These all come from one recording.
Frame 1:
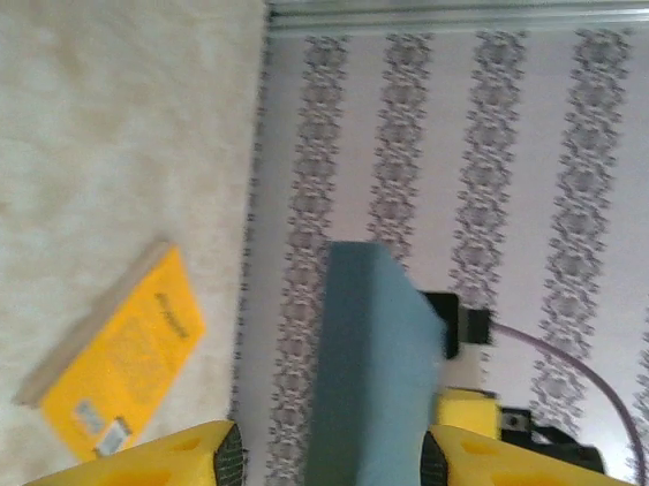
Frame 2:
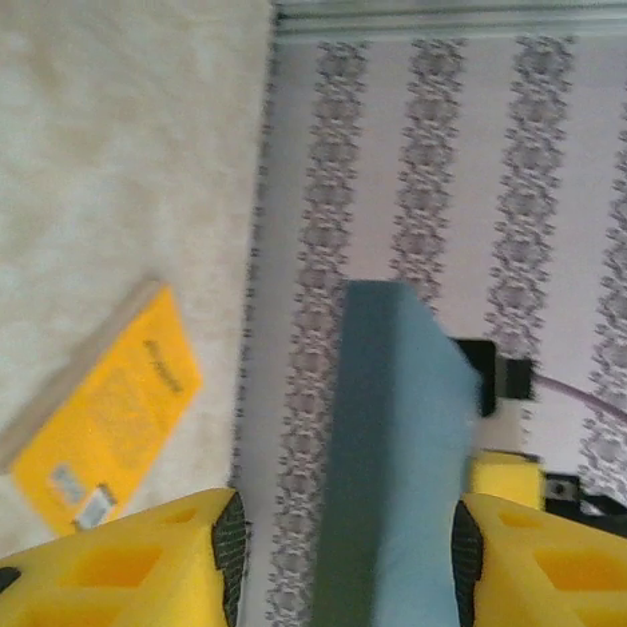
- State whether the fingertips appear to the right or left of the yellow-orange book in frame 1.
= right
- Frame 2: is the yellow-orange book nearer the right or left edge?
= left
